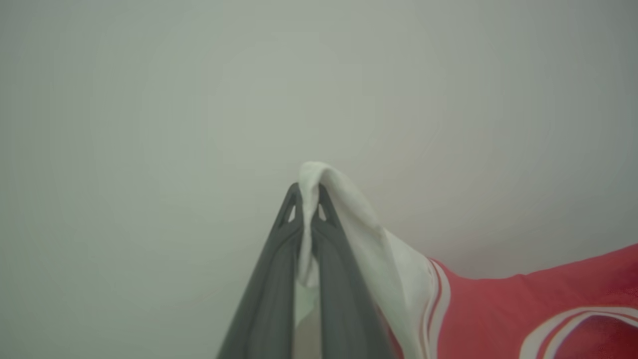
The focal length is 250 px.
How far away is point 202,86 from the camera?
0.881 feet

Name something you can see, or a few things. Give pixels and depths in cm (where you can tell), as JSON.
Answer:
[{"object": "plain pale wall", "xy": [199, 100], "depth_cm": 27.1}, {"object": "garment", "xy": [523, 309]}]

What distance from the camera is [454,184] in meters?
0.304

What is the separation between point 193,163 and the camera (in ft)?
0.936

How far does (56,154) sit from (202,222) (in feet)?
0.626

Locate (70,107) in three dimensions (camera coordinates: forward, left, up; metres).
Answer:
(0.266, 0.284, 0.074)

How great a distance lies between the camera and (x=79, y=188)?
0.939ft

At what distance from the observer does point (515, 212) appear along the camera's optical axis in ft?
1.038

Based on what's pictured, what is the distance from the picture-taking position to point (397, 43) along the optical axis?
28.7cm

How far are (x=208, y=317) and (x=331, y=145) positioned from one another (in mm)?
291

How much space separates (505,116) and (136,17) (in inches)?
17.10

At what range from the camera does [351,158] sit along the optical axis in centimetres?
29.2

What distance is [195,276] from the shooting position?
316 millimetres

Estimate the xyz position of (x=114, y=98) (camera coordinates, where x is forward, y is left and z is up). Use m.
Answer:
(0.267, 0.228, 0.083)

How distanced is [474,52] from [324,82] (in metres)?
0.198
